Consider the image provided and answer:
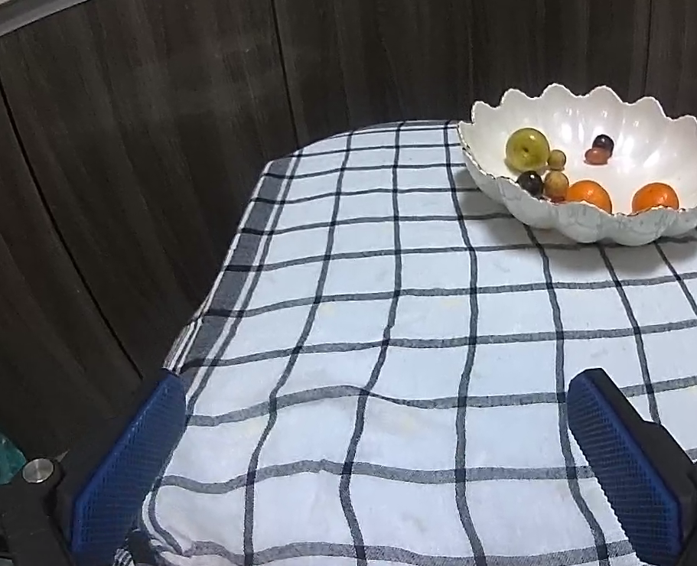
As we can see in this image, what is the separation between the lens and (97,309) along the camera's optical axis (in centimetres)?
64.2

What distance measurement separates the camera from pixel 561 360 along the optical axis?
288 mm

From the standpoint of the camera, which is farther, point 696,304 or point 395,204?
point 395,204

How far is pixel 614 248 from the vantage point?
366 millimetres

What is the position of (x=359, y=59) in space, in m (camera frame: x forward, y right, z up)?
(0.723, 0.016, 0.372)

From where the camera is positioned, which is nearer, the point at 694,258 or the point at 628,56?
the point at 694,258

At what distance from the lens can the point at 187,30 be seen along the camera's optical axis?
1.748ft

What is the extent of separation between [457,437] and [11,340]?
2.101 ft

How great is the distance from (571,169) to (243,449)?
424 millimetres

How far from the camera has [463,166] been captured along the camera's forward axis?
50.7cm

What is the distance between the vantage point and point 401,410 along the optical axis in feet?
0.907

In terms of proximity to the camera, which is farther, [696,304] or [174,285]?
[174,285]

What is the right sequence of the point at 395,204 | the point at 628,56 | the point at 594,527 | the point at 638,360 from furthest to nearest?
the point at 628,56 → the point at 395,204 → the point at 638,360 → the point at 594,527

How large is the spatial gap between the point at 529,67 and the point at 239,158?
22.21 inches

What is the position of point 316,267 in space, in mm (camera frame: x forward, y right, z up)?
(400, -27, 13)

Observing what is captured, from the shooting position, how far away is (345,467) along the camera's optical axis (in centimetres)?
25.3

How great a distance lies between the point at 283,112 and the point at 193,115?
5.81 inches

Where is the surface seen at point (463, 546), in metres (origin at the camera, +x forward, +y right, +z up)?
(0.205, 0.055, -0.134)

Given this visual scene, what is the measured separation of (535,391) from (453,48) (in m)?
0.783

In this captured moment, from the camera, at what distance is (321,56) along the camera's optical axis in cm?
68.0

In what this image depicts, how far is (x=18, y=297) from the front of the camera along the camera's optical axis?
550 millimetres

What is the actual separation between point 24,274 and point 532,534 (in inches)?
25.76

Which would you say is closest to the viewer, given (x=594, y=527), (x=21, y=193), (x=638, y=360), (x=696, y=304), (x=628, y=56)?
(x=594, y=527)
